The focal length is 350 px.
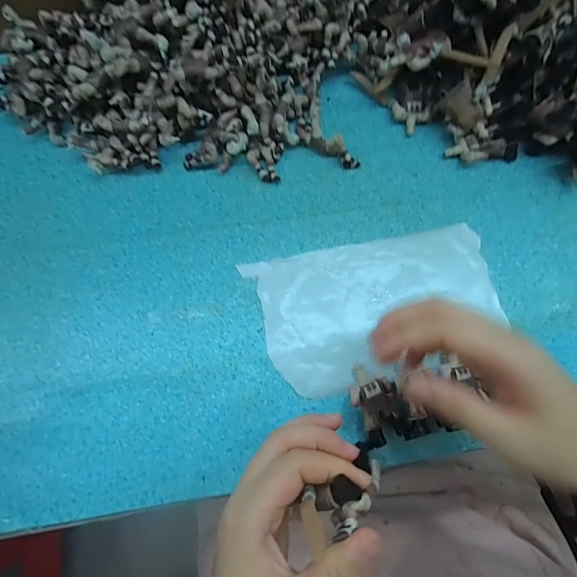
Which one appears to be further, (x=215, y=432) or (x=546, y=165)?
(x=546, y=165)

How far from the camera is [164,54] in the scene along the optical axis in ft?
0.919

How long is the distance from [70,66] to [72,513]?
0.337 meters

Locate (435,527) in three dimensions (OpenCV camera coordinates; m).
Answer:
(0.139, 0.226, 0.335)

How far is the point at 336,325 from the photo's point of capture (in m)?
0.293

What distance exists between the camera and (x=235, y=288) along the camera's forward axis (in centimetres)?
30.0

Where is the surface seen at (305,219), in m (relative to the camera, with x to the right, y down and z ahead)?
(0.015, -0.061, 0.314)

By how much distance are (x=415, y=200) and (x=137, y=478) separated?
0.324 m

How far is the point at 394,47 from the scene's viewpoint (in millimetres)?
308

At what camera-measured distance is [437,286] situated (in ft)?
0.992

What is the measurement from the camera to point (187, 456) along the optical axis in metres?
0.272

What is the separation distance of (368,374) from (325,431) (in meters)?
0.082

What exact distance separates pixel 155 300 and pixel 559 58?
1.273ft

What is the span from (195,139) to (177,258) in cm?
11.5

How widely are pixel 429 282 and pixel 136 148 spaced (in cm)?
27.7

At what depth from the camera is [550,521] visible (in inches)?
14.90

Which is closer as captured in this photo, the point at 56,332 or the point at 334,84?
the point at 56,332

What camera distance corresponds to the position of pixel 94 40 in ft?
0.855

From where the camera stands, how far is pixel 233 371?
0.284 m

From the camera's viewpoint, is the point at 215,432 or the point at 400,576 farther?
the point at 400,576

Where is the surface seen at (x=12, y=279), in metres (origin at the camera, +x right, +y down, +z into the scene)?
(-0.232, -0.008, 0.298)
